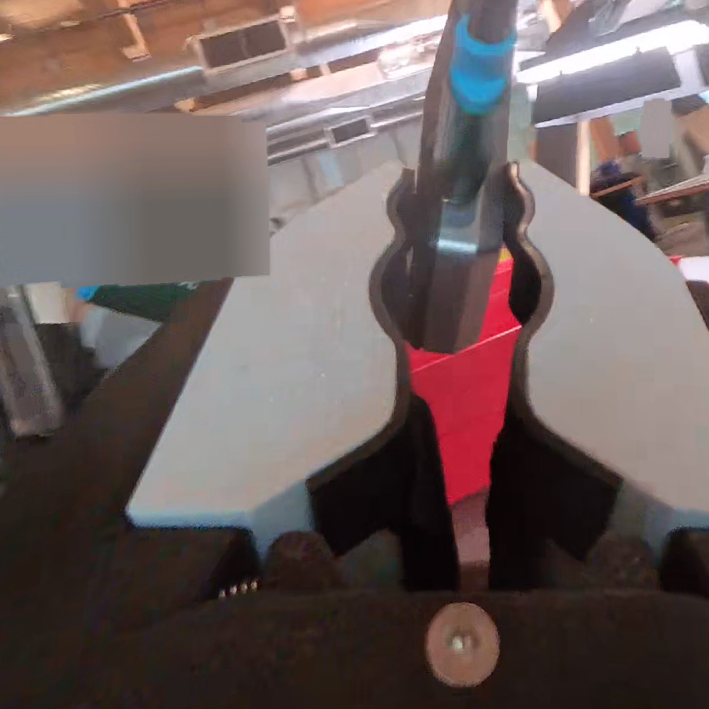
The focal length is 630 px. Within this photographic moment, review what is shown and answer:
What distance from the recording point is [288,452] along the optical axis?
75 millimetres

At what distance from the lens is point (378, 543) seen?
0.226m

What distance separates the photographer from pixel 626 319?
0.083 m

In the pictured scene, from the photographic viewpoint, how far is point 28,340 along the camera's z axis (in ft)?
2.686

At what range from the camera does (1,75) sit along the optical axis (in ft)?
16.502

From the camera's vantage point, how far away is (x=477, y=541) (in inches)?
16.58

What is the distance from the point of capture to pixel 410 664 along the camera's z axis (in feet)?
0.182

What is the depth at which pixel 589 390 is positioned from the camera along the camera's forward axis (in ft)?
0.248

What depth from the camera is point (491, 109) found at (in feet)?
0.329

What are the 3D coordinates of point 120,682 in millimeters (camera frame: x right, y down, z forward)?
(-16, 23, 58)

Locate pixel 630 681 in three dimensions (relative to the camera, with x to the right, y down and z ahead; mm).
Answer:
(22, 24, 52)
